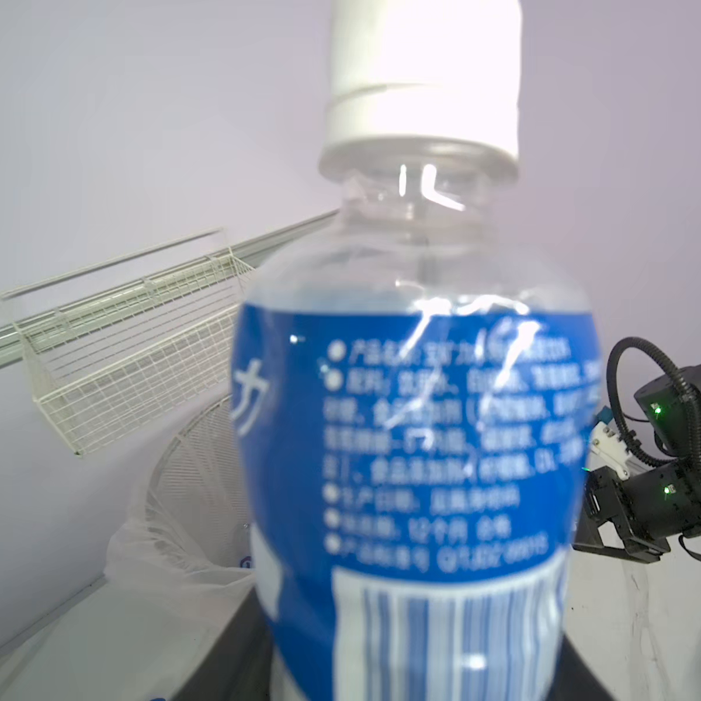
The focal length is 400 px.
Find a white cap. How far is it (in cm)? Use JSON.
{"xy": [426, 59], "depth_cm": 4.8}
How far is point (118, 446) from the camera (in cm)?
60.2
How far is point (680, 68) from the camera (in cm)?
48.9
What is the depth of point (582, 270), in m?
0.686
